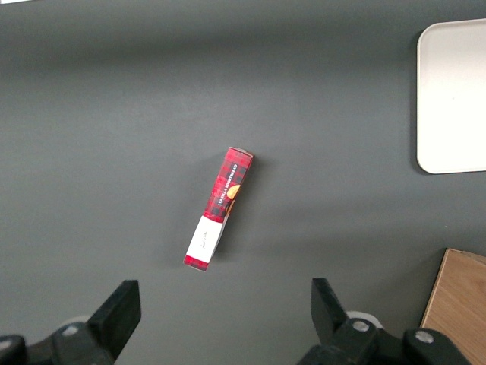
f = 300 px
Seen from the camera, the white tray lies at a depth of 52.5cm.
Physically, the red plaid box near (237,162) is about 22.5cm in length.
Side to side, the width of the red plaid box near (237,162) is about 4.1cm.
